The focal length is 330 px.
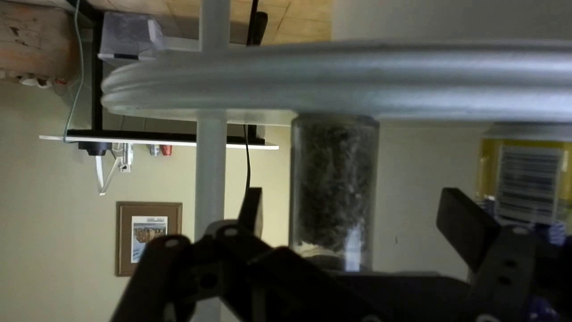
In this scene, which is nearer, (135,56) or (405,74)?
(405,74)

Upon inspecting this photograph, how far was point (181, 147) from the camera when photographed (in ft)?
7.780

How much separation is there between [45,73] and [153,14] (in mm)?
680

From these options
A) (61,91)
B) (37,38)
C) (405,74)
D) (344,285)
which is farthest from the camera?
(61,91)

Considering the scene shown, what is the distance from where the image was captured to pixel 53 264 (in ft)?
7.651

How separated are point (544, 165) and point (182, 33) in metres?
2.428

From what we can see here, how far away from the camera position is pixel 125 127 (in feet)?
7.537

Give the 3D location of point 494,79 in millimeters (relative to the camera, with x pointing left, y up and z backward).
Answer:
(-68, 27, -108)

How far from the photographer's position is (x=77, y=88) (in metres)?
2.144

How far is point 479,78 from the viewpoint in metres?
0.109

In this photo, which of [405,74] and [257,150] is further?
[257,150]

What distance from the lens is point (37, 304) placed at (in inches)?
92.59

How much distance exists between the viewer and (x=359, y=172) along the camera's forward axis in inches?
5.90

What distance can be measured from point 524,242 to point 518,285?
0.034 m

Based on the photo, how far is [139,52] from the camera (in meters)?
1.896

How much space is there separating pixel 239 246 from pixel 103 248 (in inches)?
106.04

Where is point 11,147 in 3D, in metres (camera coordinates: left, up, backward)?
(1.853, 0.100, -2.194)
